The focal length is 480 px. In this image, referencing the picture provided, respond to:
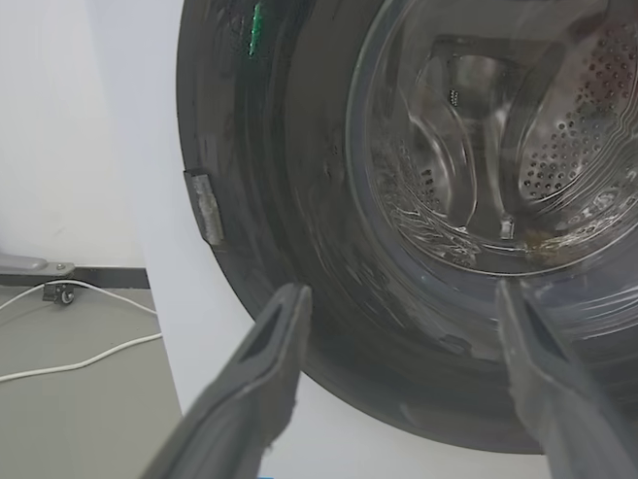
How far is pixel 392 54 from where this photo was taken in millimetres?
314

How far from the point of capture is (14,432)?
786 millimetres

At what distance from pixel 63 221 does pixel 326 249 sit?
915 mm

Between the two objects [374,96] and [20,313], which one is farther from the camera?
[20,313]

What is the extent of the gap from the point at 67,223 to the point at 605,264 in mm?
1042

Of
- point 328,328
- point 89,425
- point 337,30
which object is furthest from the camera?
point 89,425

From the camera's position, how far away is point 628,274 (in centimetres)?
36.7

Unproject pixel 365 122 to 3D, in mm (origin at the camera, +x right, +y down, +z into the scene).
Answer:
(32, -79, 330)

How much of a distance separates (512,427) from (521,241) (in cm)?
15.8

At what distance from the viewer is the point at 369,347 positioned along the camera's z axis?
358 mm

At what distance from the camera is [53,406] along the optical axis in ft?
2.724

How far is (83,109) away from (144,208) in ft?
2.311

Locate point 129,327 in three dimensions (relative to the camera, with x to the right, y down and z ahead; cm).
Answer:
(-36.6, 17.6, 101.4)

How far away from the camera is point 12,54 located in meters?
0.945

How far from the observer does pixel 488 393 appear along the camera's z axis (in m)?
0.361

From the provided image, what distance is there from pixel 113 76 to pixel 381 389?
28.3 centimetres

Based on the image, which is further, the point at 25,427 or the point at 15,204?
the point at 15,204

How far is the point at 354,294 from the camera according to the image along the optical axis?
351 millimetres

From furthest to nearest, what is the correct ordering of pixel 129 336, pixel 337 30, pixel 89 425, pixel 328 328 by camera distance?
1. pixel 129 336
2. pixel 89 425
3. pixel 328 328
4. pixel 337 30

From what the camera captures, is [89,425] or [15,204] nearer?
[89,425]

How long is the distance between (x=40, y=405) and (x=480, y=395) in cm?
75.2

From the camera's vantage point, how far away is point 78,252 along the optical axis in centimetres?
112.1

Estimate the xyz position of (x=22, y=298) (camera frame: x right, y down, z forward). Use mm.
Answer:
(-625, 129, 1137)
